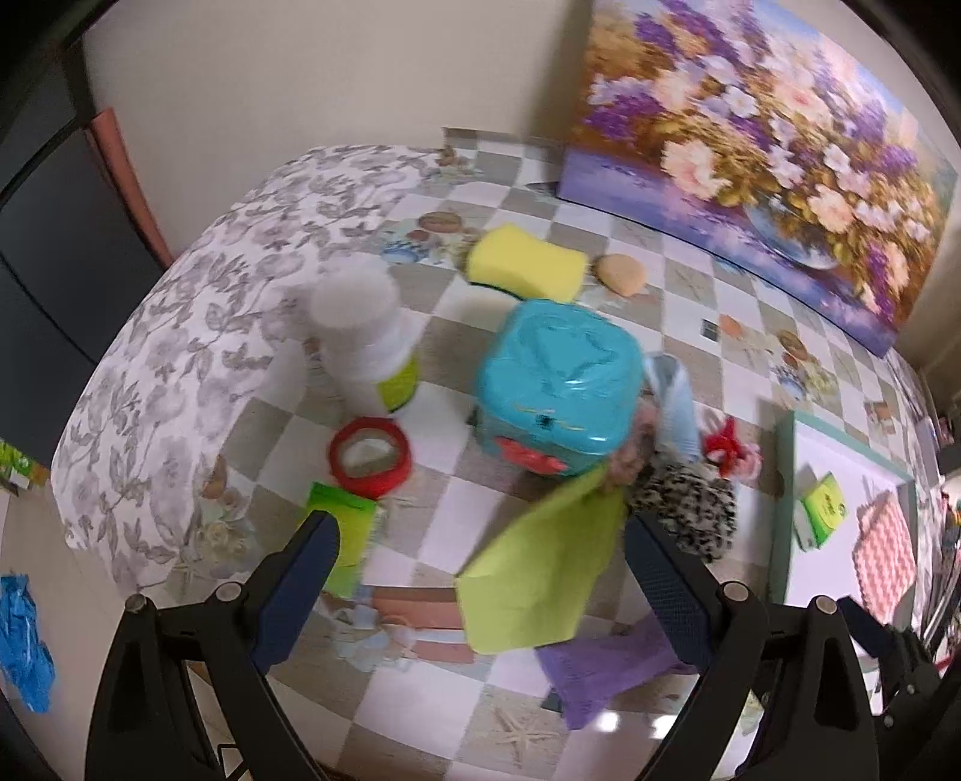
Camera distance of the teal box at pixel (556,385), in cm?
Roughly 17.5 centimeters from the viewpoint.
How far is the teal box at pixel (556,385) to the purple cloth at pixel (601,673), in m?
Just about 0.162 meters.
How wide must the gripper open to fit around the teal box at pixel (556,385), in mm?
Looks like 81 millimeters.
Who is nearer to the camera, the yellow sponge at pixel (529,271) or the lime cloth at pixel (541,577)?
The lime cloth is closest.
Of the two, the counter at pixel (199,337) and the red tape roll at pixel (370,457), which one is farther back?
The more distant is the counter.
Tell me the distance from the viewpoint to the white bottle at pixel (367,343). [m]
0.185 meters from the camera.
